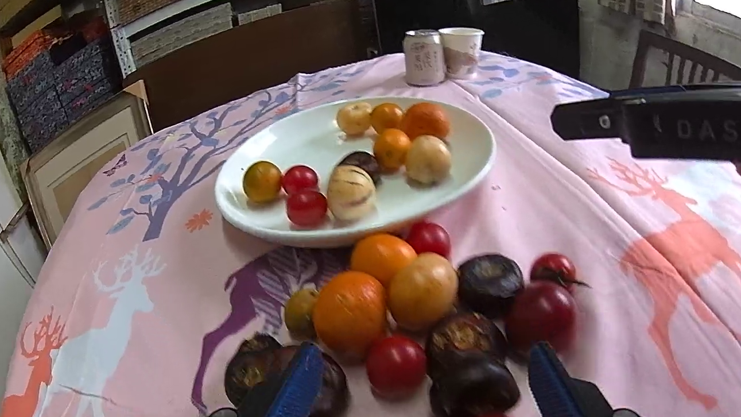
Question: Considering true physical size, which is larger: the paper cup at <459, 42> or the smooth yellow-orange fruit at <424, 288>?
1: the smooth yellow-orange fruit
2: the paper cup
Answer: 2

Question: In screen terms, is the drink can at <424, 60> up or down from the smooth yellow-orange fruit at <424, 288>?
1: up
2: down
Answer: 1

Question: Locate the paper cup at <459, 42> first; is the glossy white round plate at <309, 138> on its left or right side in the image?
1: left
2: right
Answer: 1

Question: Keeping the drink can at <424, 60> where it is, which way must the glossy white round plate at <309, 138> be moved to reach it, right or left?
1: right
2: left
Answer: 1

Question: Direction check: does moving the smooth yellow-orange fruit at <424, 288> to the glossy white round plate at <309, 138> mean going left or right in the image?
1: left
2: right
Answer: 1

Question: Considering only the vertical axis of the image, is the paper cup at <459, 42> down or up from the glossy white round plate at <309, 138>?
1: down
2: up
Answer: 2

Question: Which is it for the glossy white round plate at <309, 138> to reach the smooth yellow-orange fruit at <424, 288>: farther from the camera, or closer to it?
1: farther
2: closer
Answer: 2

